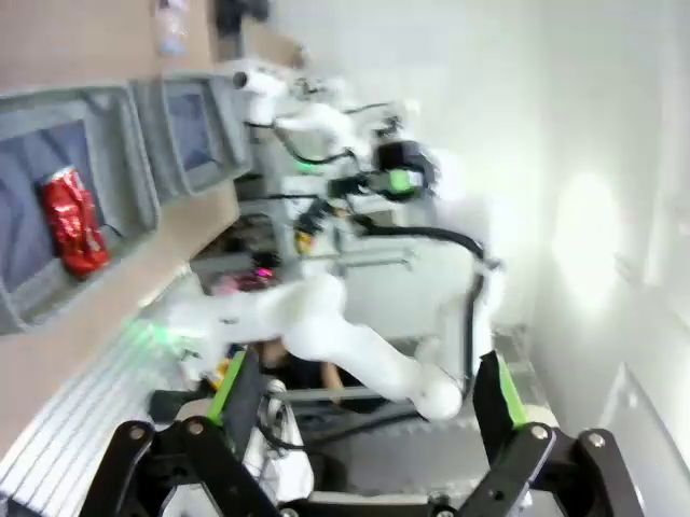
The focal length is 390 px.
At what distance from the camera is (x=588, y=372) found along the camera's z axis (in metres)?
2.626

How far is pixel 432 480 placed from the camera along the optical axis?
2.621 meters

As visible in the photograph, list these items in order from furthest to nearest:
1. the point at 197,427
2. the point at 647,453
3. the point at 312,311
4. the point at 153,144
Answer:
the point at 647,453
the point at 312,311
the point at 153,144
the point at 197,427

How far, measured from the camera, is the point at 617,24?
1.837 meters

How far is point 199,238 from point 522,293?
390.2cm

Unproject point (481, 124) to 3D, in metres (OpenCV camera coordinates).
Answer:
(1.188, -1.272, 3.284)

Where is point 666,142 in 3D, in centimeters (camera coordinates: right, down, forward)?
(183.2, -70.4, 165.7)

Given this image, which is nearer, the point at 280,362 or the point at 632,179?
the point at 632,179

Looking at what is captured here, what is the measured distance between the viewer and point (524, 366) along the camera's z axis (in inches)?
134.31

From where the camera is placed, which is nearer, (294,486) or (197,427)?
(197,427)

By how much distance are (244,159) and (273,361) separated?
230.3 cm

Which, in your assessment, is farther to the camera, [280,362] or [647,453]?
[280,362]

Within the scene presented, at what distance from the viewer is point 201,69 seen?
76.7cm

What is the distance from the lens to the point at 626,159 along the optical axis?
2079 millimetres

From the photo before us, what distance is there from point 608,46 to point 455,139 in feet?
5.413

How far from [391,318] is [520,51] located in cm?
299.2

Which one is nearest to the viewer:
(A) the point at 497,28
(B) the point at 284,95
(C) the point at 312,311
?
(C) the point at 312,311

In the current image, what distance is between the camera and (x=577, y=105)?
101.69 inches

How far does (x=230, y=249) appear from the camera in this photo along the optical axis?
225.8cm

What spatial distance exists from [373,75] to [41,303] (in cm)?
338.3

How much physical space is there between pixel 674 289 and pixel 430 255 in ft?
7.805

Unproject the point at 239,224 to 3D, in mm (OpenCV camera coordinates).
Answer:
(-730, -259, 2497)

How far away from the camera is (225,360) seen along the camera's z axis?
96.6 cm
